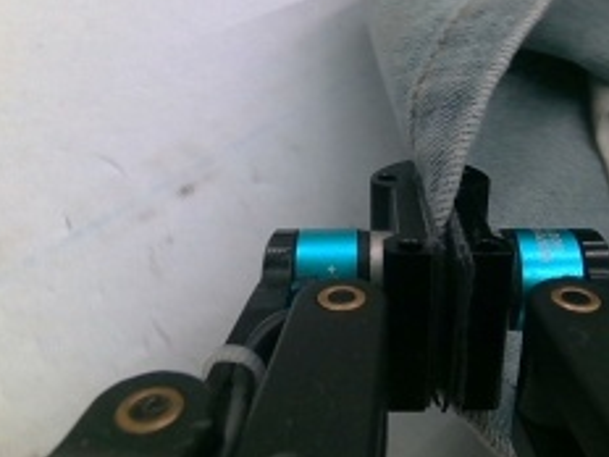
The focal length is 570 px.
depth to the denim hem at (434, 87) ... 9.9 centimeters
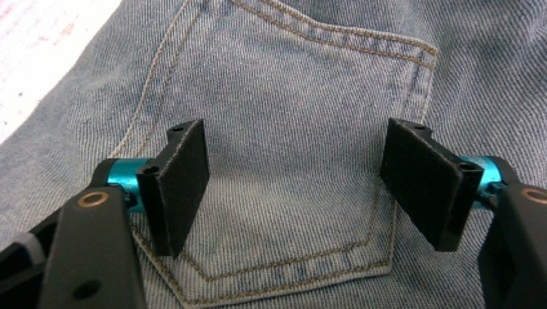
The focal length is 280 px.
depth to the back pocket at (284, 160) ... 10.6 centimeters
